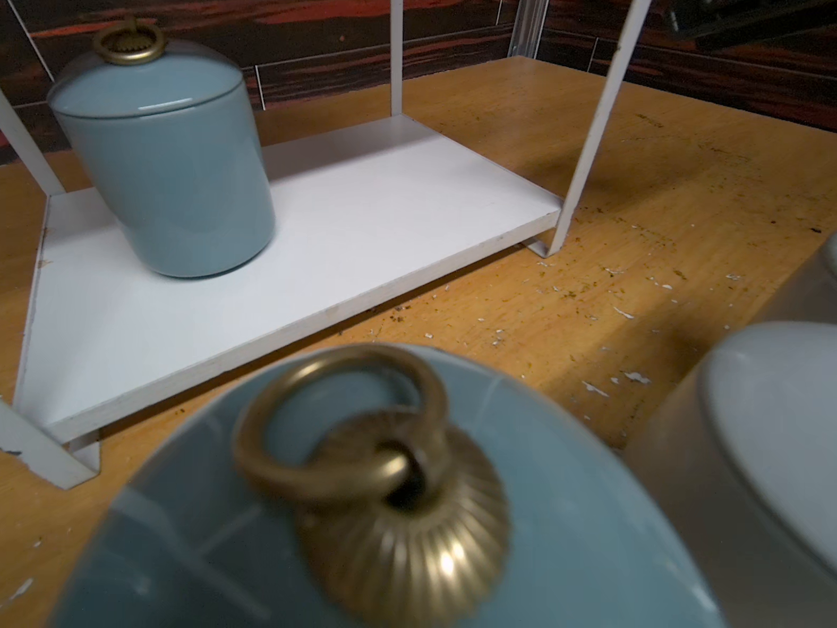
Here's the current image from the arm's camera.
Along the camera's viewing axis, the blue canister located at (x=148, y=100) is 12.8 cm out.
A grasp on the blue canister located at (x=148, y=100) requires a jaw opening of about 7.1 cm.
